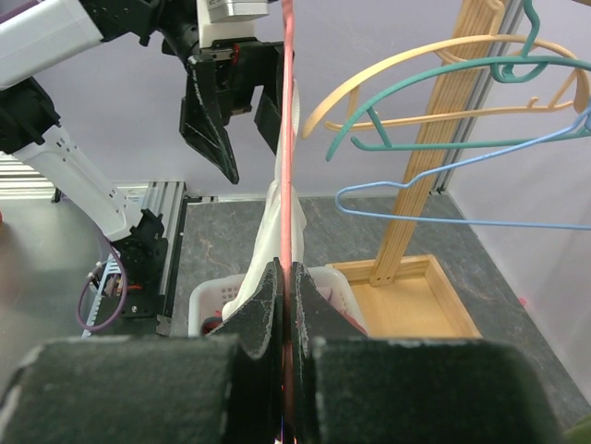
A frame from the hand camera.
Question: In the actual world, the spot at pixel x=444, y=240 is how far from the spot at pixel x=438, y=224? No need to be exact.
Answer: Roughly 2 inches

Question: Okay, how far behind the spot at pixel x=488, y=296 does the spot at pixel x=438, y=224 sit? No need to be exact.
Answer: Roughly 6 inches

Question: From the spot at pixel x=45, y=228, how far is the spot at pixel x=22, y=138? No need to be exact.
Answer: Roughly 17 inches

